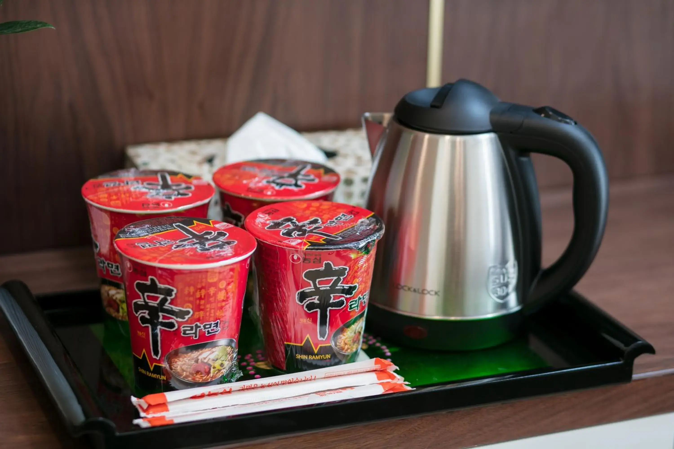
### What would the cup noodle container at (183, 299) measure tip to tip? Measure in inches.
In the real world, the longest dimension of the cup noodle container at (183, 299) is about 4.3 inches.

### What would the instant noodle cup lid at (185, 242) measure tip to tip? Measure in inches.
In the real world, the longest dimension of the instant noodle cup lid at (185, 242) is about 3.6 inches.

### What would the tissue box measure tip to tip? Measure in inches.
In the real world, the longest dimension of the tissue box is about 8.8 inches.

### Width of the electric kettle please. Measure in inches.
For the electric kettle, the width is 7.2 inches.

